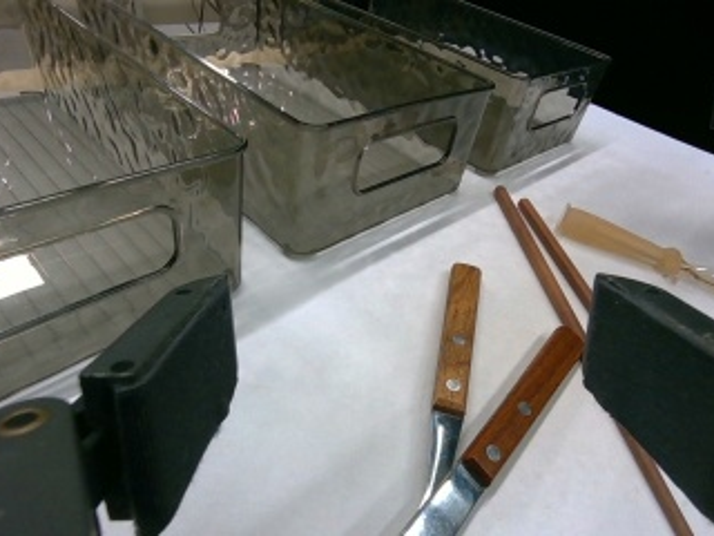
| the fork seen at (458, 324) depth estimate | 22.5 centimeters |
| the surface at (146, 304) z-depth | 19.6 centimeters |
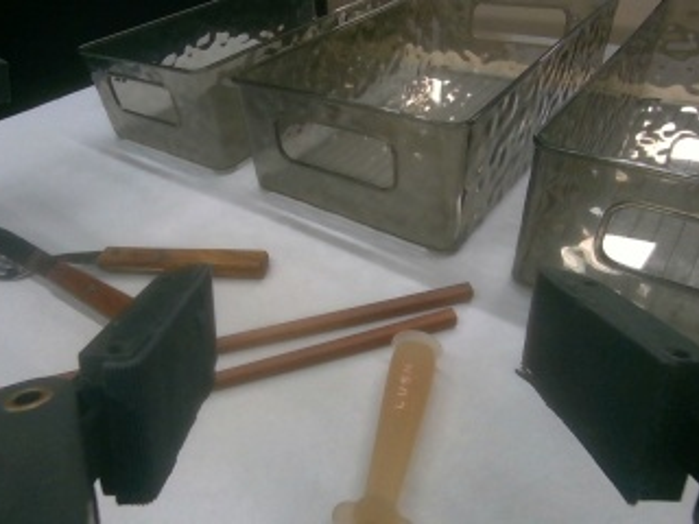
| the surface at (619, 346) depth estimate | 7.3 centimeters |
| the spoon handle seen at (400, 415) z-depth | 18.5 centimeters |
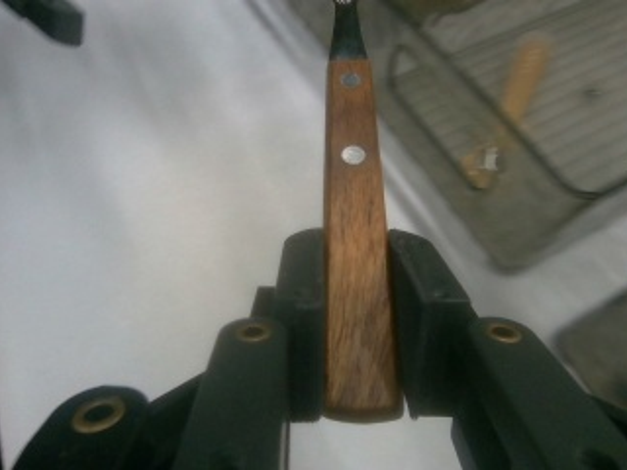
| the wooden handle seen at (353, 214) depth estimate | 8.4 centimeters |
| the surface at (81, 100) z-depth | 28.1 centimeters |
